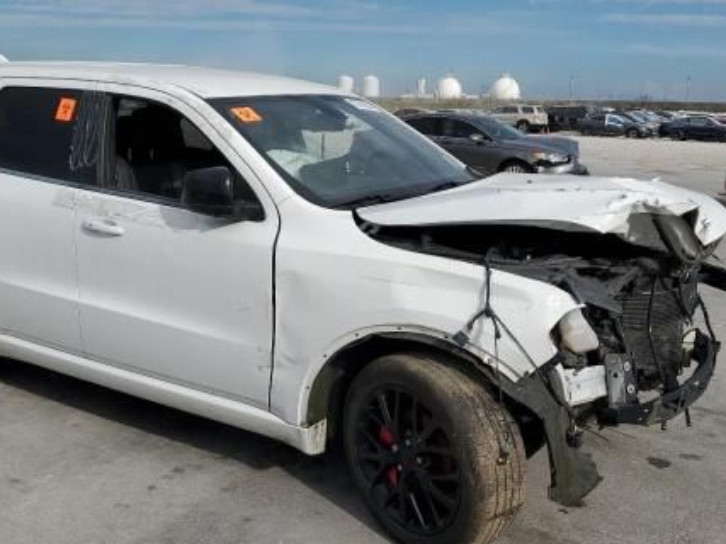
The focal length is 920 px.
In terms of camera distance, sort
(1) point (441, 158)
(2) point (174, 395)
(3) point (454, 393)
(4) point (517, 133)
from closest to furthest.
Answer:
1. (3) point (454, 393)
2. (2) point (174, 395)
3. (1) point (441, 158)
4. (4) point (517, 133)

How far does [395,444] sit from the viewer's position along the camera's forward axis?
11.8 ft

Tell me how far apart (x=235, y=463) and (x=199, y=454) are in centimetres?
20

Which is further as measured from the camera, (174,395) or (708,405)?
(708,405)

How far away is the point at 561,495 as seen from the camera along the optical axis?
3405 millimetres

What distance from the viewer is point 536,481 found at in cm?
430

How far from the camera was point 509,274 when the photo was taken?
131 inches

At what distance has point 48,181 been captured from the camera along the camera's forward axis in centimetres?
452

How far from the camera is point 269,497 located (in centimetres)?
404

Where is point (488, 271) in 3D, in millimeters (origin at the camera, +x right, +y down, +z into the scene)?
(445, -2, 3314)

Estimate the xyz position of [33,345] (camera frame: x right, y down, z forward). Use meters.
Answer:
(-1.73, 0.39, 4.74)

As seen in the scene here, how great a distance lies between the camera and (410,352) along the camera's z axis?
3.58m

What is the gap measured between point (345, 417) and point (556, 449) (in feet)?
2.82

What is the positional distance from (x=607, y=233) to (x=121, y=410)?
9.24 feet

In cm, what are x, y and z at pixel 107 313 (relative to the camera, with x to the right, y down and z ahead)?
(-120, 19, 429)

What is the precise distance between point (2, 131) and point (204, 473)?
2.11 metres

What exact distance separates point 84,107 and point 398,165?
1.57 metres

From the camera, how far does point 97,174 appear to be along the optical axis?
4.38 meters

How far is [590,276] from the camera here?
3741mm

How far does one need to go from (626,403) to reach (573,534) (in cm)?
67

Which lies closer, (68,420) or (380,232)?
(380,232)

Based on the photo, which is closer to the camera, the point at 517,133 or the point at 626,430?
the point at 626,430

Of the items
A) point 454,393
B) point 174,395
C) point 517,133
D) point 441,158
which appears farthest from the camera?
point 517,133
